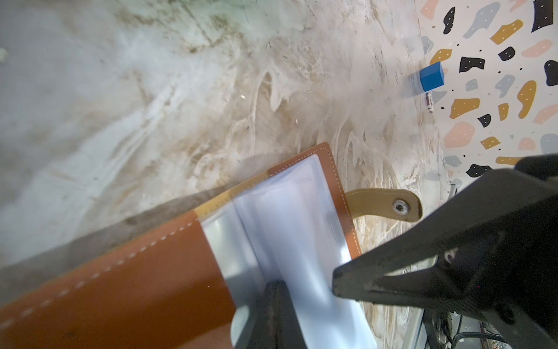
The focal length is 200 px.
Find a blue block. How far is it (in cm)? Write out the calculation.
Position in the image: (433, 73)
Endpoints: (428, 66), (436, 87)
Apparent size = sqrt((436 - 428)^2 + (87 - 66)^2) = 22 px
Real size: about 4.0 cm
Depth = focal length * real size / apparent size = 200 * 4.0 / 22 = 36.4 cm
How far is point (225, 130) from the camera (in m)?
0.09
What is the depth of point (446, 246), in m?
0.07
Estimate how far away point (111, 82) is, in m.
0.07
